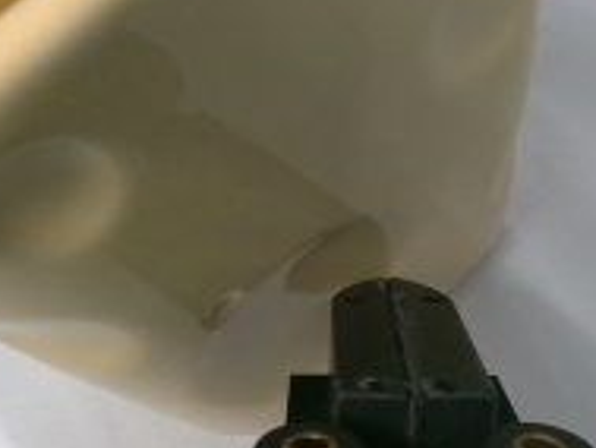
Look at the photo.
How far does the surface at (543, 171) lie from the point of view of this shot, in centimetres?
Roughly 14 centimetres from the viewpoint.
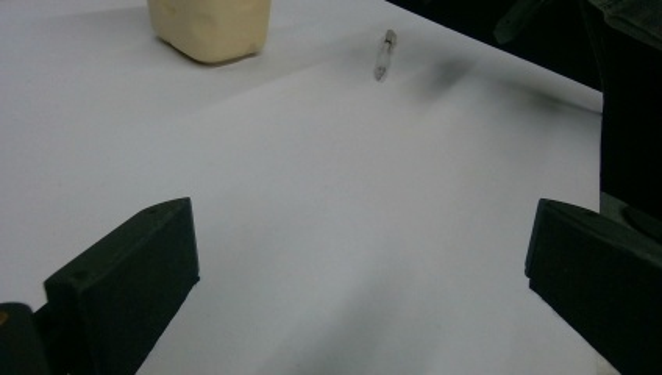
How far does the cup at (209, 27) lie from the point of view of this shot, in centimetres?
Roughly 26 centimetres from the viewpoint.
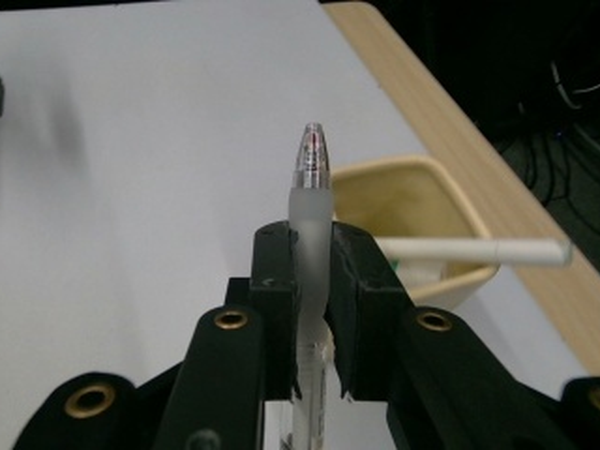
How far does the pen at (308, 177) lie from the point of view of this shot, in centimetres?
Roughly 9 centimetres from the viewpoint.
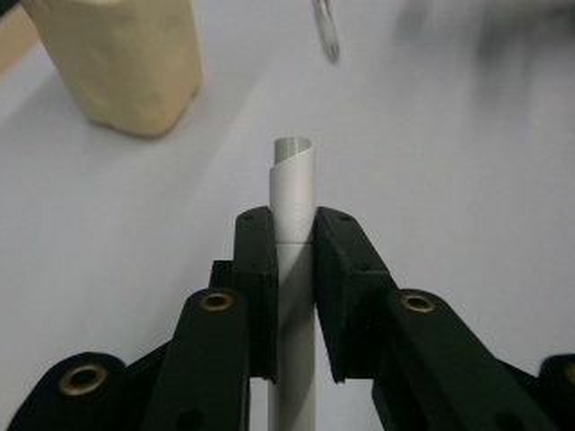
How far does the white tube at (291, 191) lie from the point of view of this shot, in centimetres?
Roughly 9 centimetres from the viewpoint.
